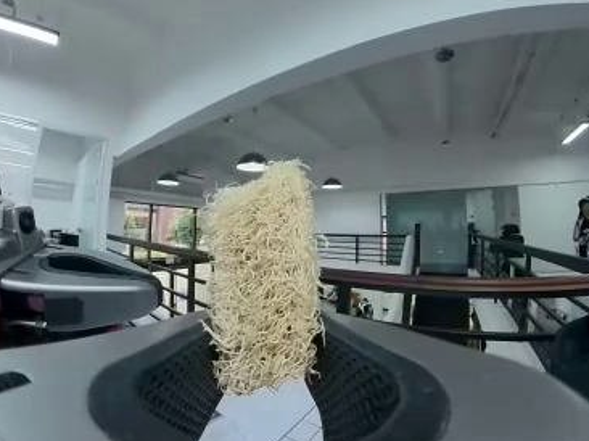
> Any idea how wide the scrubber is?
about 0.040 m
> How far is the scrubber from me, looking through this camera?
about 0.083 m
